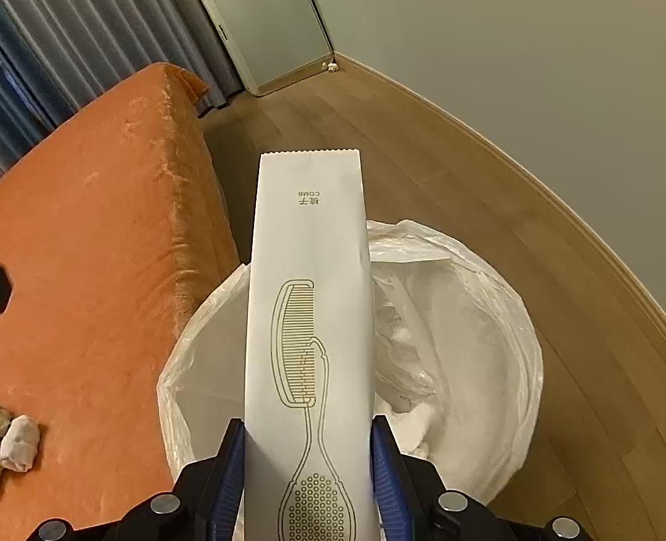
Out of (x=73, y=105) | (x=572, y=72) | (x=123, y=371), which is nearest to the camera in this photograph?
(x=123, y=371)

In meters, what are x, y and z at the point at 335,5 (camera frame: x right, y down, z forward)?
(0.033, -1.239, 1.489)

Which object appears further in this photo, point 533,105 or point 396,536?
point 533,105

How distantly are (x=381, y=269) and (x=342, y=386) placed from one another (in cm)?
21.0

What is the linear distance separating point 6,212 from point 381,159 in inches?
46.20

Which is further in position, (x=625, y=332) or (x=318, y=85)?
(x=318, y=85)

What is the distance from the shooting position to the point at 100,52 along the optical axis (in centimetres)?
143.4

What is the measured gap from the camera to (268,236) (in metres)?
0.142

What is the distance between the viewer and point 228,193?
1331 millimetres

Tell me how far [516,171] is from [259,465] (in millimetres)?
1099

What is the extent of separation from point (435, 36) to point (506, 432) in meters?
1.187

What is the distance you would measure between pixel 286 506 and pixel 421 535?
0.046 m

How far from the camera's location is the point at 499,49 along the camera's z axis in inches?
31.58

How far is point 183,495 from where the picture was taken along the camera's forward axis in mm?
72

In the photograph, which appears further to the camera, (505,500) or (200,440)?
(505,500)

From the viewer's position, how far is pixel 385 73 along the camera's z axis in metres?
1.498

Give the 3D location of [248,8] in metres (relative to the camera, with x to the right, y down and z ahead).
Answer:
(-0.388, -1.347, 1.593)

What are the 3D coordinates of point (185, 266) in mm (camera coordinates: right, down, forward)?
(-174, -9, 436)

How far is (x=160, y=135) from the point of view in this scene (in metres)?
0.699

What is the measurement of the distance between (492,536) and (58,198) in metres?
0.895

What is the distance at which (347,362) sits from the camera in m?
0.118

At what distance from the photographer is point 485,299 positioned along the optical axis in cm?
25.0

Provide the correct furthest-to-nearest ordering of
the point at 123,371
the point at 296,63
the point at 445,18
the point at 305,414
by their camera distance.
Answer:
1. the point at 296,63
2. the point at 445,18
3. the point at 123,371
4. the point at 305,414
